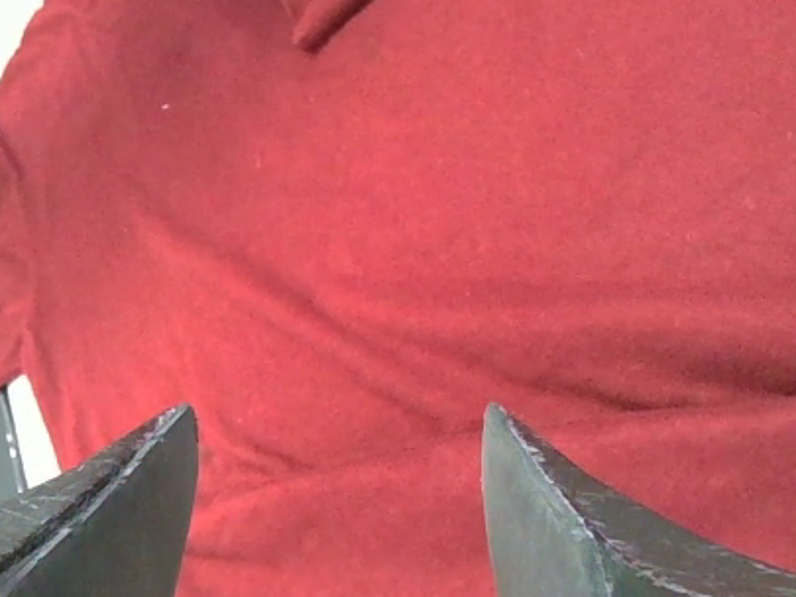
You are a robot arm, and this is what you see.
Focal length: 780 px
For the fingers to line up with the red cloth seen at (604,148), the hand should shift 3.8 inches right.
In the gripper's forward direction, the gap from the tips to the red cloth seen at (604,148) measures 6.3 inches.
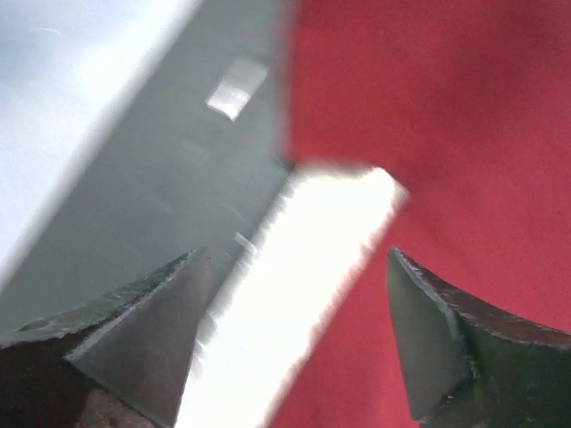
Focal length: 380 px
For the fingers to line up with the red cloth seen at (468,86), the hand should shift 4.5 inches right.
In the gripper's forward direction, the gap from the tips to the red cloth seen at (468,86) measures 6.1 inches.
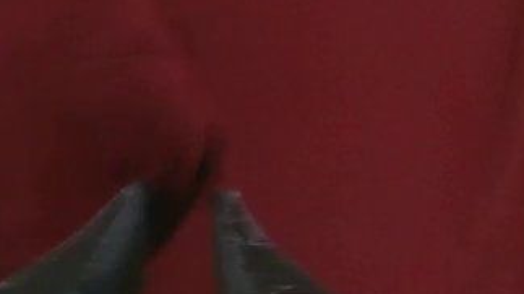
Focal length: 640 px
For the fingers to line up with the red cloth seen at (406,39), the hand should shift 4.4 inches right.
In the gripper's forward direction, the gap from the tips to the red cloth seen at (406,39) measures 6.7 inches.
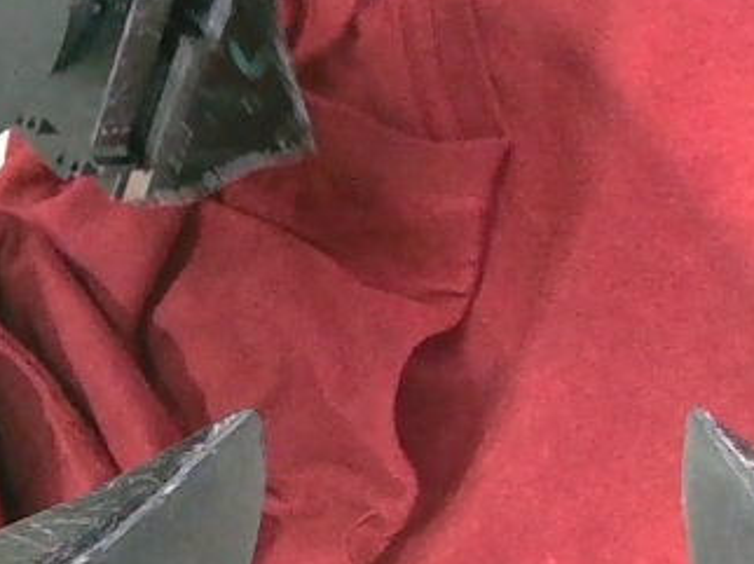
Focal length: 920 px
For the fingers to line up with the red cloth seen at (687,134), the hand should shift 2.5 inches right.
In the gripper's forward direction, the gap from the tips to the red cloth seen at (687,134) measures 6.0 inches.
